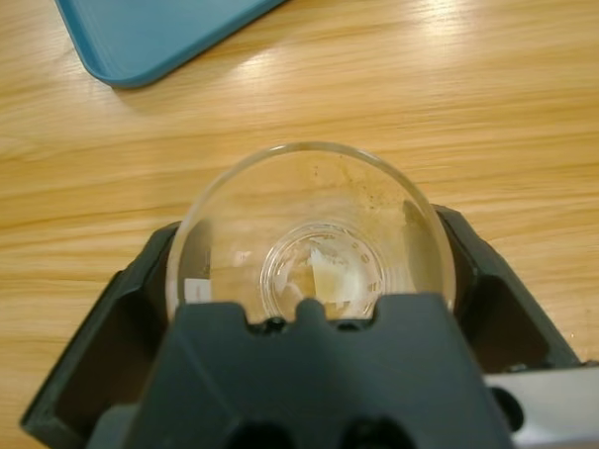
**Question:** camera to point (144, 97) distance pls
I need it in inches. Reply in plain English.
**Answer:** It's 7.8 in away.

**Question:** camera to point (516, 318) distance pls
I need it in inches. Reply in plain English.
**Answer:** It's 2.7 in away.

**Question:** camera to point (35, 8) distance pls
I need it in inches. Reply in plain English.
**Answer:** It's 9.2 in away.

**Question:** camera to point (516, 234) distance pls
I need it in inches. Reply in plain English.
**Answer:** It's 5.7 in away.

**Question:** camera to point (150, 222) distance pls
I need it in inches. Reply in plain English.
**Answer:** It's 6.9 in away.

